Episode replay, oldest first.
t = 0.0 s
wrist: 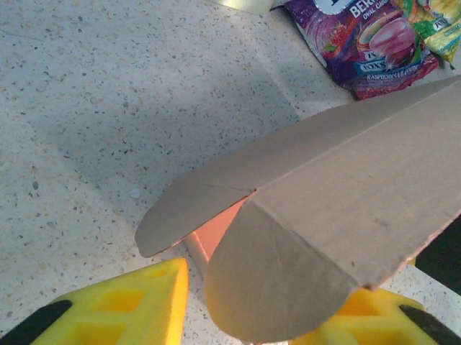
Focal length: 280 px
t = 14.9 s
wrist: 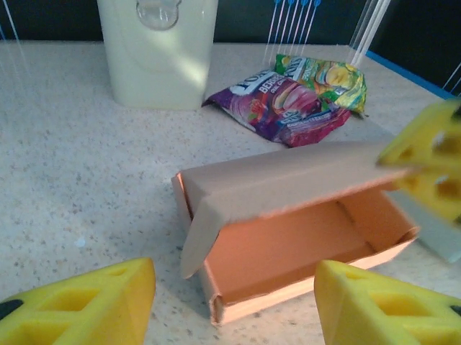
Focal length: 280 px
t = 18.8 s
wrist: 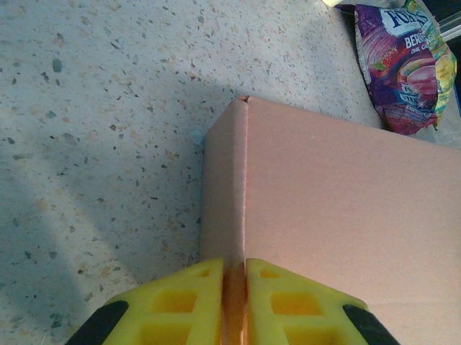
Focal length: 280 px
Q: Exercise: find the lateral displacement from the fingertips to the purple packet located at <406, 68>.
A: 18.0 centimetres to the right.
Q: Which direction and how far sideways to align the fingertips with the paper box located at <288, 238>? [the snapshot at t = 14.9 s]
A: 4.6 centimetres to the right.
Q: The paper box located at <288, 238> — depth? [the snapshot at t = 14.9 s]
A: 24.0 centimetres.
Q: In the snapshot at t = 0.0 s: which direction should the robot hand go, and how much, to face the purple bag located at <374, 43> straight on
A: 14.1 centimetres to the right, then 6.1 centimetres up.
